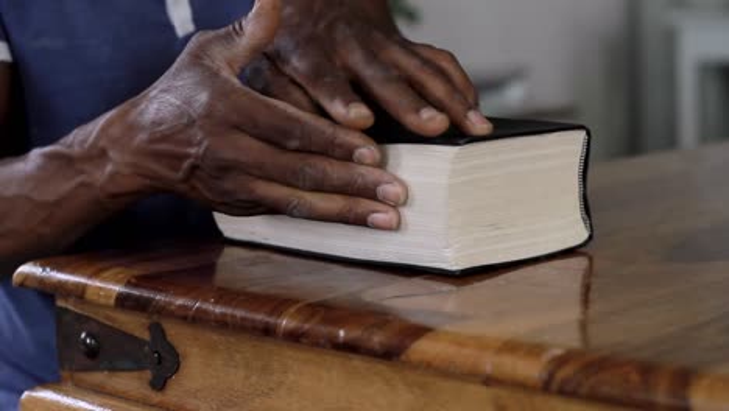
Estimate the actual length of the metal latch.
Answer: That's around 6.0 cm.
How far does the metal latch lie from the point of view of this shot?
Answer: Maybe 100.6 cm.
